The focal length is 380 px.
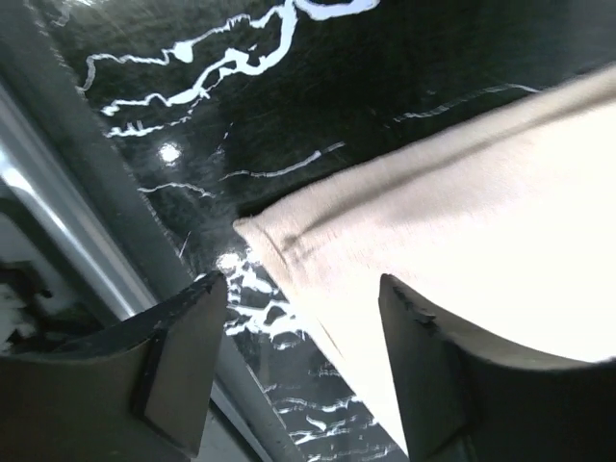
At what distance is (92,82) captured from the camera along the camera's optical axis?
0.138m

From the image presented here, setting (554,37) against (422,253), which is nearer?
(554,37)

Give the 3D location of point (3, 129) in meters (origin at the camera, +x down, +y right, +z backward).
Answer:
(-0.041, -0.121, -0.147)

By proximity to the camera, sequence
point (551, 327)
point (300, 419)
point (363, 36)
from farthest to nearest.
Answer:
point (300, 419), point (551, 327), point (363, 36)

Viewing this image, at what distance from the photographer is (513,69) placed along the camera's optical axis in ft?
0.451

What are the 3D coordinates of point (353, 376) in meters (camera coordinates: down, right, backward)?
(0.093, 0.029, -0.245)

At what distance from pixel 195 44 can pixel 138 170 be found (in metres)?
0.059

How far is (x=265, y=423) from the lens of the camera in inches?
11.03

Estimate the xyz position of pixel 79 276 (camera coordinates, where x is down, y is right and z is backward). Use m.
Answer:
(0.022, -0.118, -0.191)

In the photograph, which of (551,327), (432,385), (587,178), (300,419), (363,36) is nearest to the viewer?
(432,385)

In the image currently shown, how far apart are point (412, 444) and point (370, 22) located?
13.3 cm

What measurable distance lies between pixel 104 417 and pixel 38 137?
0.447ft

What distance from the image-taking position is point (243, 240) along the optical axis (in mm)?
181

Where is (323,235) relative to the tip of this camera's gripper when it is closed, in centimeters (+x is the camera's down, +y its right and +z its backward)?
(-1.9, 0.9, -3.0)

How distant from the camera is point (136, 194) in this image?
16.6cm

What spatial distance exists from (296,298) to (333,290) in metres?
0.020

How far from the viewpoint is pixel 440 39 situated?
0.131 meters

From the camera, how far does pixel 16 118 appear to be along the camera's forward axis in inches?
5.70

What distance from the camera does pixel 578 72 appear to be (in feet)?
0.454

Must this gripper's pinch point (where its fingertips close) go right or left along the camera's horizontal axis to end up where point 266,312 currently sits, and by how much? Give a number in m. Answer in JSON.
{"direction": "left", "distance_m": 0.022}

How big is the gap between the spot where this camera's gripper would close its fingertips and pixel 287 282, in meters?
0.047

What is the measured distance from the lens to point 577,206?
17.2cm

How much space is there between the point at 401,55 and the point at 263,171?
7.0 centimetres

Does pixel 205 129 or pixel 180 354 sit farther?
pixel 205 129

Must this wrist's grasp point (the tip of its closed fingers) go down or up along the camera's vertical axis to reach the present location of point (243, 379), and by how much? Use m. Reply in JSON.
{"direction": "down", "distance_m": 0.077}

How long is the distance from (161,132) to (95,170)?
0.119 ft

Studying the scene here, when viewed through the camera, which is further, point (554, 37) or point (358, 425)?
point (358, 425)
